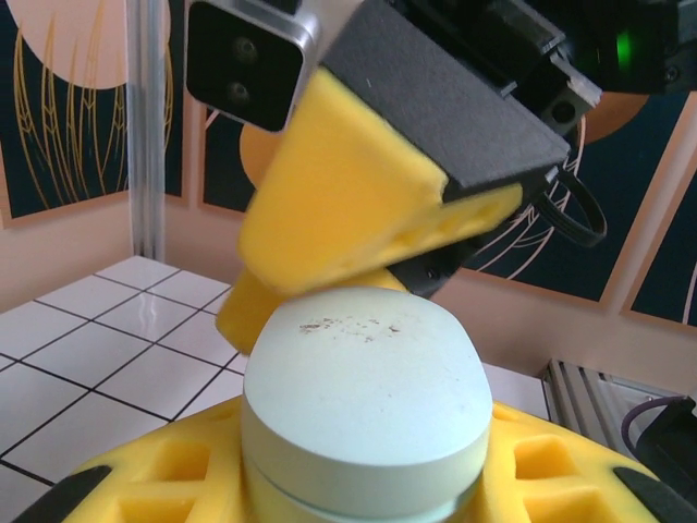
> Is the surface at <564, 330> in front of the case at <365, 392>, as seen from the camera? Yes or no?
no
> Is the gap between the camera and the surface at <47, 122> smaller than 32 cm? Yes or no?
no
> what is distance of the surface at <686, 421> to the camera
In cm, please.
I'd say 34 cm.
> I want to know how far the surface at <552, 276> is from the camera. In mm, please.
About 637 mm from the camera.
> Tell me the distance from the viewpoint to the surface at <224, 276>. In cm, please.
About 79 cm.
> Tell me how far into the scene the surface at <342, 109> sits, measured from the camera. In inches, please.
Approximately 3 in.
